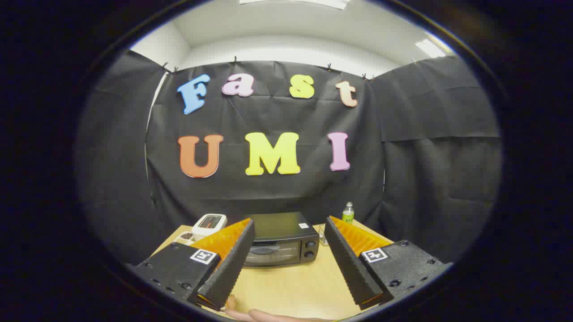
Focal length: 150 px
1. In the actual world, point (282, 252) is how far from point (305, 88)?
approximately 1223 mm
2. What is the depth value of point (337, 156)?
approximately 1015 mm
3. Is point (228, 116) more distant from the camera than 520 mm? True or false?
true
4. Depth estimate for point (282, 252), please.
approximately 420 mm
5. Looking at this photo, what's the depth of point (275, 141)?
approximately 975 mm
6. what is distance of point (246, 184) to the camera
approximately 905 mm
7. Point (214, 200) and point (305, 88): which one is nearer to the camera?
point (214, 200)
